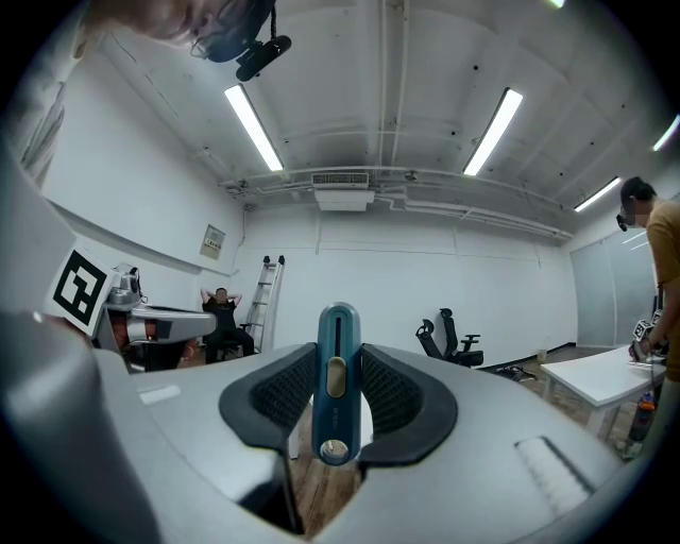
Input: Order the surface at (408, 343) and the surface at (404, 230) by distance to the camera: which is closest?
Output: the surface at (408, 343)
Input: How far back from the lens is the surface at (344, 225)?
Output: ~927 cm
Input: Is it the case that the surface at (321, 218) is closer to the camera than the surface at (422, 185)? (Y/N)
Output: N
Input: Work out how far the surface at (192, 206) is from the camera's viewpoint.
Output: ~638 cm
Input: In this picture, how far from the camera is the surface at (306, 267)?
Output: ~888 cm
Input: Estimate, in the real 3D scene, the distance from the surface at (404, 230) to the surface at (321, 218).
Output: ~493 cm
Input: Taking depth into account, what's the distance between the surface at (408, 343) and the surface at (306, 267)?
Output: ~660 cm
